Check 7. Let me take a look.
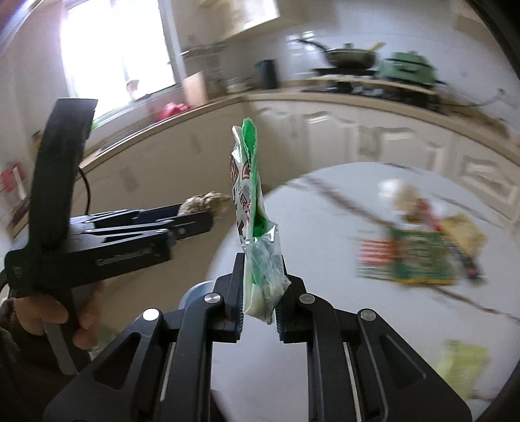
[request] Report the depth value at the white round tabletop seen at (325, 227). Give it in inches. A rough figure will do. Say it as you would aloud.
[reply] Eleven inches.
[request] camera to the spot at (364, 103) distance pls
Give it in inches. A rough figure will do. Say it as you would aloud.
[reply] Twenty-six inches.
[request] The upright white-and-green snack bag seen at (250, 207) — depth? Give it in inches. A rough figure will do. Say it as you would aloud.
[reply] Four inches.
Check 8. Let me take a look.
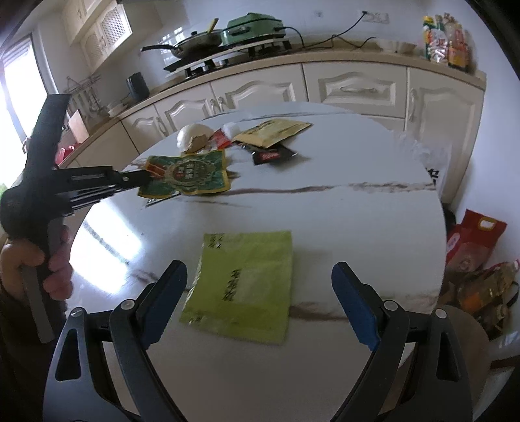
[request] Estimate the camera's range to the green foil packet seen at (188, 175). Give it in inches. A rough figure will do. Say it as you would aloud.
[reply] Nine inches.
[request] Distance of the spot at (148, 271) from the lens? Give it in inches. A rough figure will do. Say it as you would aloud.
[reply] Seven inches.
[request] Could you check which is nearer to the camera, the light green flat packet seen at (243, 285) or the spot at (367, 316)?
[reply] The spot at (367, 316).
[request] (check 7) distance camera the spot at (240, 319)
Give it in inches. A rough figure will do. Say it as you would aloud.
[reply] Three inches.
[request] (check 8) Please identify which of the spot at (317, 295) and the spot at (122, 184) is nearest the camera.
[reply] The spot at (317, 295).
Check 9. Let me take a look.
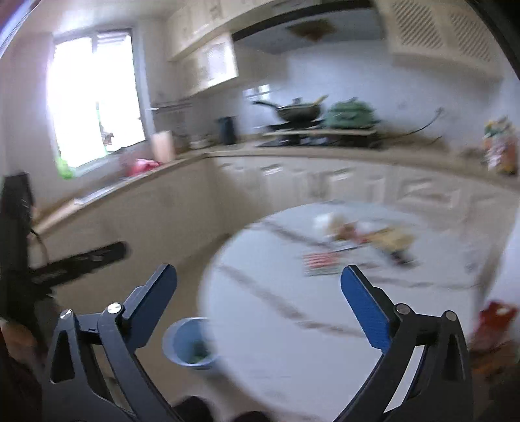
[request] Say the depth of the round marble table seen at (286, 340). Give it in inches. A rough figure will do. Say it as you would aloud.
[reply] Nine inches.
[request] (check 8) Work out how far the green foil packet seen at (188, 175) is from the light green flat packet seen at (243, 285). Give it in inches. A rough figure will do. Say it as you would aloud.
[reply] Six inches.
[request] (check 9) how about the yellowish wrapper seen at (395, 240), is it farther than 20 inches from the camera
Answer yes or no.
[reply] No.
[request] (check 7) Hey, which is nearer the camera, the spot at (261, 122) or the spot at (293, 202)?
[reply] The spot at (293, 202).
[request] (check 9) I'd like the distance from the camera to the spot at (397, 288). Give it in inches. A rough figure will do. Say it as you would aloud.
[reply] Ten inches.
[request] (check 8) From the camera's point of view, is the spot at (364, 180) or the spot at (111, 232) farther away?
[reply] The spot at (111, 232).
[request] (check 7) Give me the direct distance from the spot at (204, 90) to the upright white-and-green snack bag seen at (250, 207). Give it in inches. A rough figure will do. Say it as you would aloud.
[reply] Fifty-four inches.
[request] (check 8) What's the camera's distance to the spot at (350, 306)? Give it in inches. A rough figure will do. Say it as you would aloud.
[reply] Three inches.
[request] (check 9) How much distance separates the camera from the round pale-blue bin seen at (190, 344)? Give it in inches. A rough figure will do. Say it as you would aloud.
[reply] Twenty-nine inches.
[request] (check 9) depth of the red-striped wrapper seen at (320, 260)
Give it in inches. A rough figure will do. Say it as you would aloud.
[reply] Fifteen inches.
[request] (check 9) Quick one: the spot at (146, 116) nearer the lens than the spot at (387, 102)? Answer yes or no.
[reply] No.
